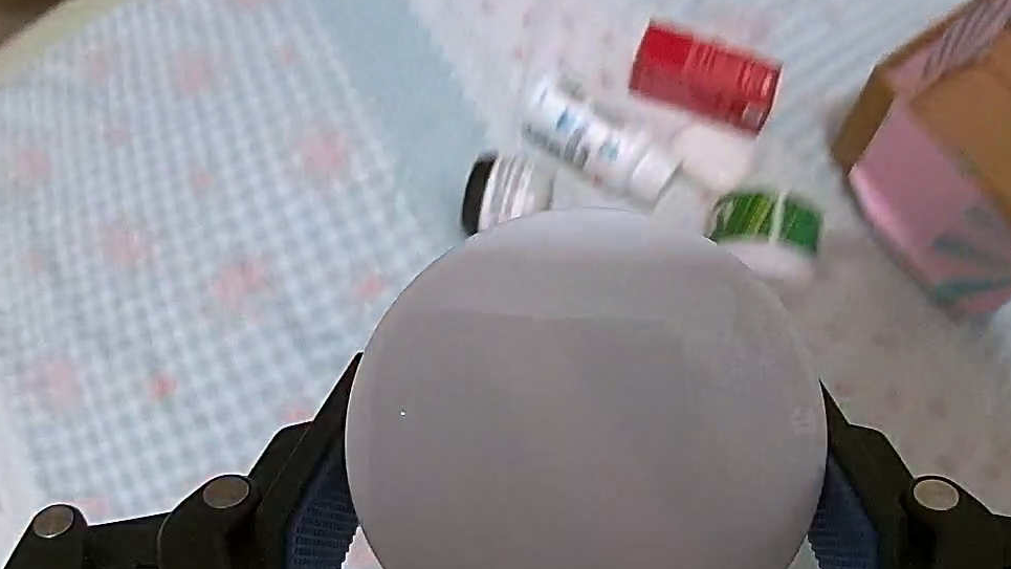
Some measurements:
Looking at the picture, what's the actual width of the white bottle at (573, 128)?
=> 4.3 cm.
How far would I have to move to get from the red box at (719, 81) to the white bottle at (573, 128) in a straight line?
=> 10.8 cm.
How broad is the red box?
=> 5.2 cm.
